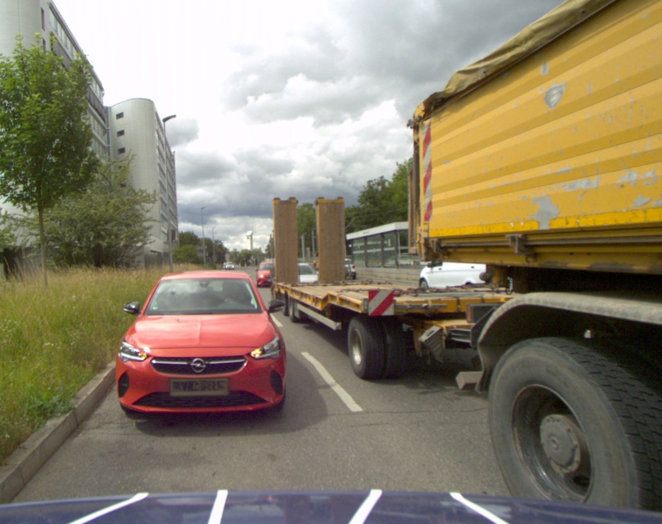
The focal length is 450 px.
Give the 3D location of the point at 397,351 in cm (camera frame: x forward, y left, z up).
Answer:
(570, -71, -106)

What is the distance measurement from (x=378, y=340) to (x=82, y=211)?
16.1 m

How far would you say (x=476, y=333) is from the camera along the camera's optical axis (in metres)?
3.29

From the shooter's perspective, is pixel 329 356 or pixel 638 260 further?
pixel 329 356

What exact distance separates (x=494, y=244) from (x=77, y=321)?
5.82m

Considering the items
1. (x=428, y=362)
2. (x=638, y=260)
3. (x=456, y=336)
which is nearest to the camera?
(x=638, y=260)

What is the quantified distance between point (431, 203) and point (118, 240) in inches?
699

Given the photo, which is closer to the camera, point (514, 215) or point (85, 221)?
point (514, 215)

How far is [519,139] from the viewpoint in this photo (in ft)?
8.66

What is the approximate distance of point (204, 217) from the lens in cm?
5430

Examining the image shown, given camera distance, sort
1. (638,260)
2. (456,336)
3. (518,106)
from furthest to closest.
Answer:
(456,336), (518,106), (638,260)

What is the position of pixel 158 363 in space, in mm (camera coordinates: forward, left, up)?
(3847, 1554, -922)

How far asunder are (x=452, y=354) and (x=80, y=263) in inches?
766

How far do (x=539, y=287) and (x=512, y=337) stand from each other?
32 cm

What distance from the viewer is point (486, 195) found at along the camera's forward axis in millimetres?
2900

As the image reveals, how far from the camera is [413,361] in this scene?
20.1ft

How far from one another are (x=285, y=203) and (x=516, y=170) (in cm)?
1205

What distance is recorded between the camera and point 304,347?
28.7ft

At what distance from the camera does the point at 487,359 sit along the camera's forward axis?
310 centimetres

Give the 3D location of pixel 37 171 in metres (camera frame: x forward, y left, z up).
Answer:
(9.99, 7.30, 2.27)

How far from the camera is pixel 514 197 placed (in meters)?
2.67

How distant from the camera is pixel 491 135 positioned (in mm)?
2835

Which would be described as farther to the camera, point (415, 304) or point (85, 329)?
point (85, 329)
